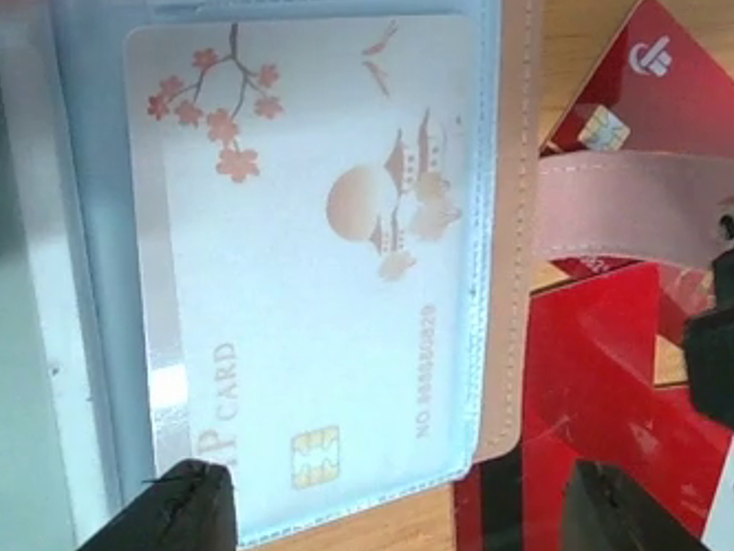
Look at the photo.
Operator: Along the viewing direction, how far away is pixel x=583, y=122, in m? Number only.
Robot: 0.165
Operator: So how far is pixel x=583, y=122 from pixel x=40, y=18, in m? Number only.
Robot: 0.101
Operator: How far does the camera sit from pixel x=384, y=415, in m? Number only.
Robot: 0.161
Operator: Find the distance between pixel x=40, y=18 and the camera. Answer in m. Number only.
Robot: 0.111
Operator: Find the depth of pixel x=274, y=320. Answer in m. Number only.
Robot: 0.140
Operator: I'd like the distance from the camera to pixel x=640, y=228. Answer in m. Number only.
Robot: 0.167
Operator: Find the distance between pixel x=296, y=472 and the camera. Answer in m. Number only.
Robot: 0.154
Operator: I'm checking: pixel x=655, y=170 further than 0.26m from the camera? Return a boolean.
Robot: false
